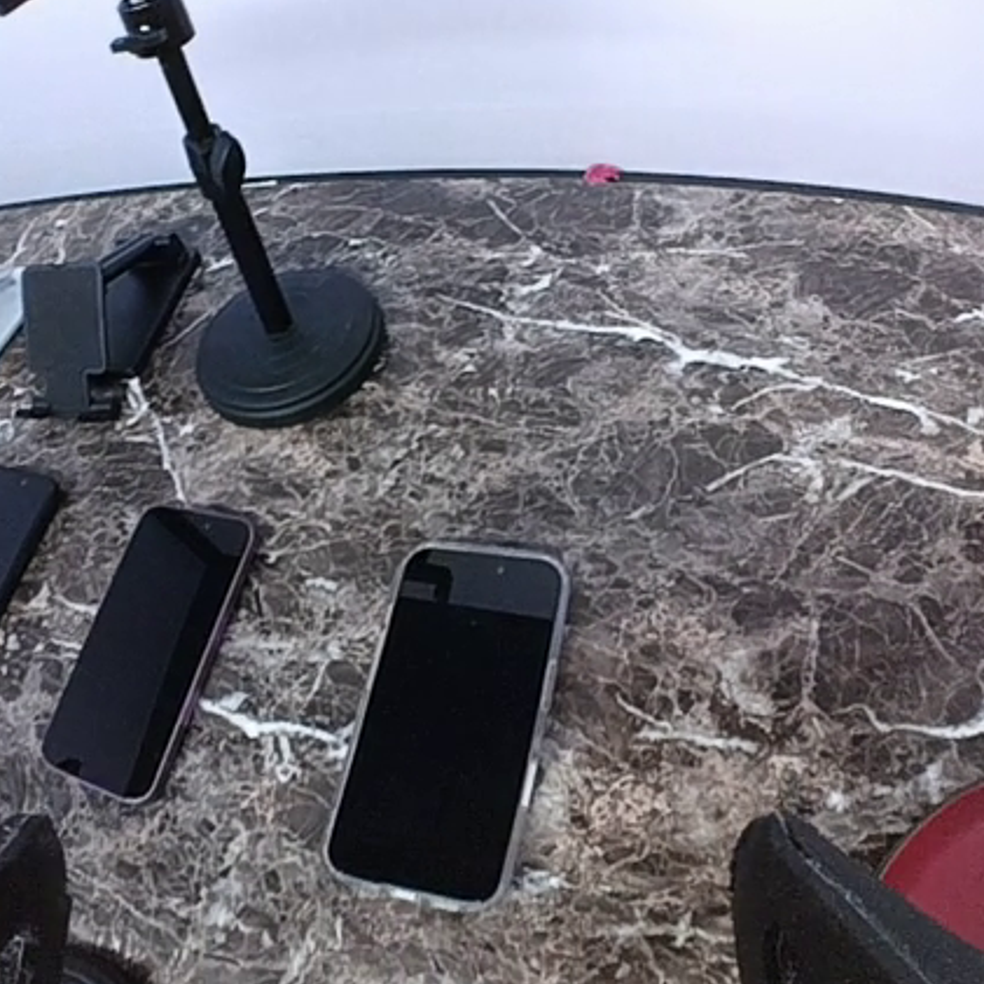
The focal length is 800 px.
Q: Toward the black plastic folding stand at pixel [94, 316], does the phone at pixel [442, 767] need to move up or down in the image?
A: Up.
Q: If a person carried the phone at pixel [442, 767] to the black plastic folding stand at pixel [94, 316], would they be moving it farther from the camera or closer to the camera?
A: Farther.
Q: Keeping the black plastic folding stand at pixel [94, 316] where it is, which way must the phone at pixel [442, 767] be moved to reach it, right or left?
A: Left.
